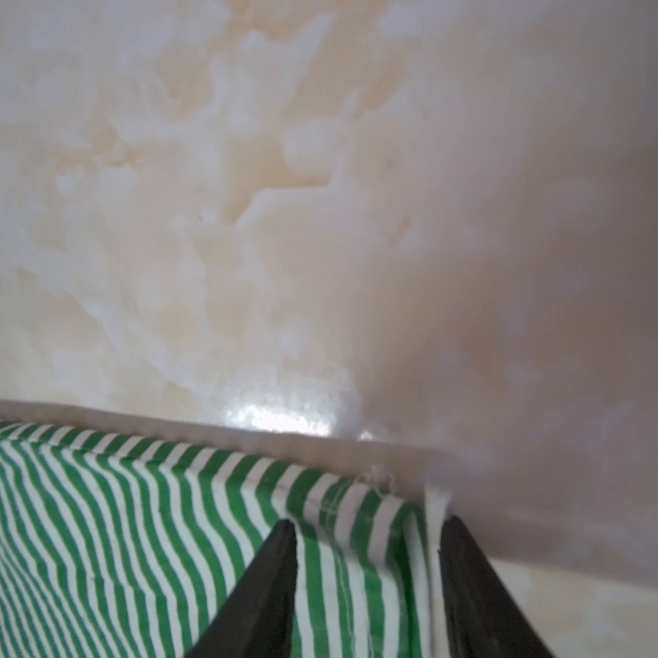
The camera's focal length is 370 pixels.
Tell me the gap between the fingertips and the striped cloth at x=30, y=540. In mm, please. About 146 millimetres.
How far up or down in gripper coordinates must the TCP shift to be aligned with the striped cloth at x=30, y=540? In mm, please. 49 millimetres down.
